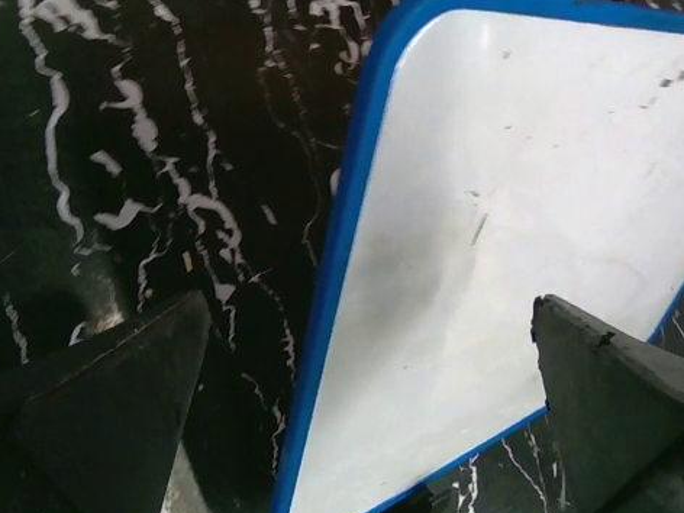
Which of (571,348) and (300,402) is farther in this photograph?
(300,402)

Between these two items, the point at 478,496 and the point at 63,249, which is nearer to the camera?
the point at 63,249

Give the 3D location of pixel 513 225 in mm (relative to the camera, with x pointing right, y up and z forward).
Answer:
(54, 10, 176)

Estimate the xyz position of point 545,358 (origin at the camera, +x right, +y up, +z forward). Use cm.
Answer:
(4.9, -2.5, 13.4)

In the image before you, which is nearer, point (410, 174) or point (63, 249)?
point (410, 174)

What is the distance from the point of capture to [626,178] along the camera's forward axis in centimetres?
20.7

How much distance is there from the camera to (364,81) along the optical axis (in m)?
0.114

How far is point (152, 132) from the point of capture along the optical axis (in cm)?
22.6

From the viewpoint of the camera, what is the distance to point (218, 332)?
23.4cm

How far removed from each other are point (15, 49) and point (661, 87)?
225 mm

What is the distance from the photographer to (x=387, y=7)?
30.2 cm

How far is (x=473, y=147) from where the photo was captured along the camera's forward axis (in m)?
0.141

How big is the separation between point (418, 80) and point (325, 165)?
0.156m

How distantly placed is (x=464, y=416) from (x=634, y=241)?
11.0 cm

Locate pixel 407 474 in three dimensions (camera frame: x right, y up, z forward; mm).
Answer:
(28, -92, 241)

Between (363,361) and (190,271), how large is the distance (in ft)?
0.309

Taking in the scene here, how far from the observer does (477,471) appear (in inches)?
12.23

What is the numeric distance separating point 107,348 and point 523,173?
0.390 feet

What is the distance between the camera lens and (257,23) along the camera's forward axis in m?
0.256

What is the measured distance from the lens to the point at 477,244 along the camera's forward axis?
16.9cm

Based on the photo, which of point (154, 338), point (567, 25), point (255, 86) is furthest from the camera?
point (255, 86)

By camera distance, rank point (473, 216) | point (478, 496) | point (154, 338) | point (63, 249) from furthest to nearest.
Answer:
1. point (478, 496)
2. point (63, 249)
3. point (473, 216)
4. point (154, 338)
